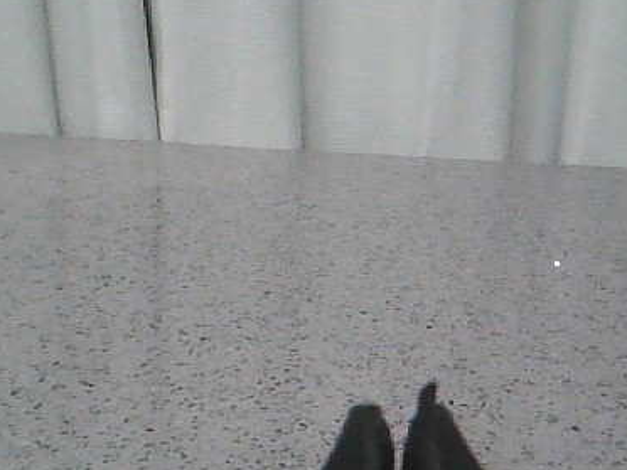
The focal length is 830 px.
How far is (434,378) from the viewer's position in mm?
325

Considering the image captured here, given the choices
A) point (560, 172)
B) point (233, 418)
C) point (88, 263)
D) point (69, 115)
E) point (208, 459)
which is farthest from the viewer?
point (69, 115)

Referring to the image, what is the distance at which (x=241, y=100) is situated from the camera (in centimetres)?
62.6

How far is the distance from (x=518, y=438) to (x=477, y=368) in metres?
0.049

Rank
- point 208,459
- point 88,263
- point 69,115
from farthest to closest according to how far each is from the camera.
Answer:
point 69,115
point 88,263
point 208,459

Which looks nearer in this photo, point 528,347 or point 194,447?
point 194,447

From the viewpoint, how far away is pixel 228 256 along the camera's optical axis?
439 millimetres

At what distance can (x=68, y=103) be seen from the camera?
645mm

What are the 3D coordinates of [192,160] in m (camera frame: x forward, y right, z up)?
(0.603, -0.085, 0.053)

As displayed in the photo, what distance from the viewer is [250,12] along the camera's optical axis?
599mm

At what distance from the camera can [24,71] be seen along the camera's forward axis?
0.628 meters

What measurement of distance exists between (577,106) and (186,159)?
0.956 ft

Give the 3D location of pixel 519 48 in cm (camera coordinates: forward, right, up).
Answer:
(61.2, 15.5, 14.1)

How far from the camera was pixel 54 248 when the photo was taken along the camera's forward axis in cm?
44.8

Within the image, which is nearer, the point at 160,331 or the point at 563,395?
the point at 563,395

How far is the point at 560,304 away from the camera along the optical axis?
390mm

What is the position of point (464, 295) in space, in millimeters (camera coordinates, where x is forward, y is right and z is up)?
(399, 73, -30)

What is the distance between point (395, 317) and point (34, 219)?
0.747ft

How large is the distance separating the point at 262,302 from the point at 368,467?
29.7cm

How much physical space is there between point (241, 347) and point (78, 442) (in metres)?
0.079

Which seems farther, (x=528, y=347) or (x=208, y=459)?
(x=528, y=347)

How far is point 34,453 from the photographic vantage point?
282 mm

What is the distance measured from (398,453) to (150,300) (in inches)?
6.68
